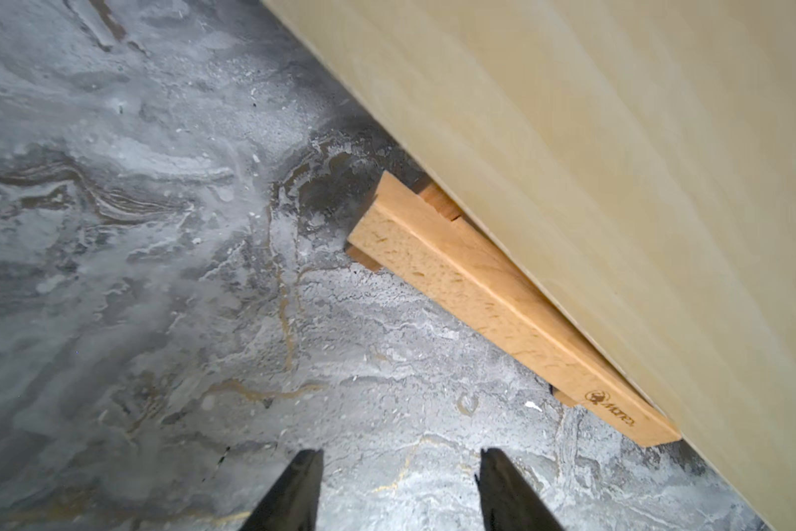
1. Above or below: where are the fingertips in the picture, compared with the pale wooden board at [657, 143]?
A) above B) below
B
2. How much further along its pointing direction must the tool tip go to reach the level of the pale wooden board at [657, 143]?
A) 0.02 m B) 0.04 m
B
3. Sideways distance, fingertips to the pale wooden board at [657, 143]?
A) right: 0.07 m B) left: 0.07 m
A
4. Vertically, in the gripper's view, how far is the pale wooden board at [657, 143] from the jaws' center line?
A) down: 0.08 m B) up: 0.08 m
B
